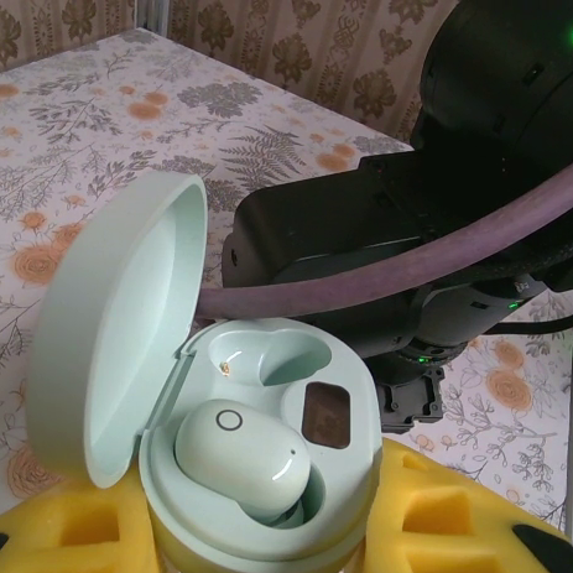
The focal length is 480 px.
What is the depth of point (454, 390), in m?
0.389
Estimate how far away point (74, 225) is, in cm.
42.9
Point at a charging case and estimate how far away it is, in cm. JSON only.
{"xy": [116, 374], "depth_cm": 9.6}
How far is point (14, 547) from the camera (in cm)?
6.6
